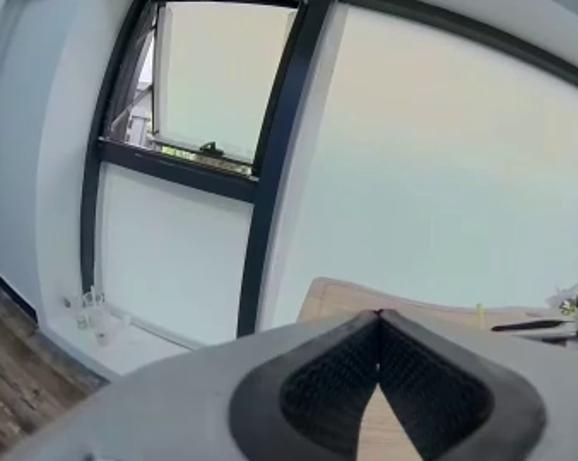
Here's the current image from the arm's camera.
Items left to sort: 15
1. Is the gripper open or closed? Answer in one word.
Closed
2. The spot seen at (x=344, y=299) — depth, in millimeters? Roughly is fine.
601 millimetres
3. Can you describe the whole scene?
The camera looks past a dark gripper towards a wooden table beside large frosted windows with dark frames. Some clear glassware stands on a white ledge to the left, and part of a wood-look floor shows in the lower left corner.
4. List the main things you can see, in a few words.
Gripper, windows, wooden table, glassware, wood-look floor
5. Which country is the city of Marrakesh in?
Morocco
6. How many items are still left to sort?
15 items
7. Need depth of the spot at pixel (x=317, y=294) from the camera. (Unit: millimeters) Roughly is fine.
615 millimetres
